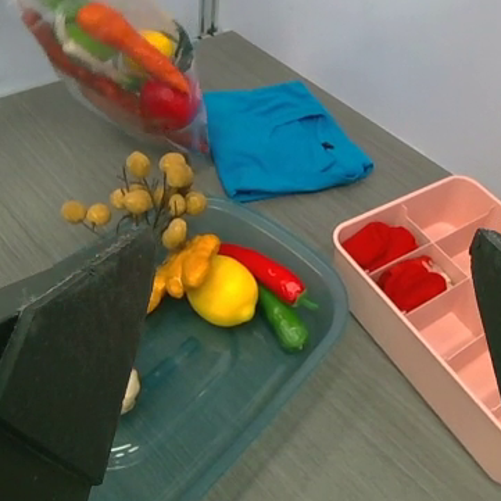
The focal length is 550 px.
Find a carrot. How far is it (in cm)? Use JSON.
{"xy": [99, 18], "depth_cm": 57.3}
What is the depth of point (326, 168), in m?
0.772
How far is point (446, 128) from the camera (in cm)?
83.0
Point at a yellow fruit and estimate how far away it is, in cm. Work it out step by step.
Location: (225, 299)
Edges: (206, 319), (248, 269)
Size in the image = √((248 - 206)² + (319 - 269)²) = 65 px
Physical size ≈ 6.4 cm
Distance from the camera = focal length × physical size / size in the image = 550 × 6.4 / 65 = 54.2 cm
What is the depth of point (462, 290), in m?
0.610
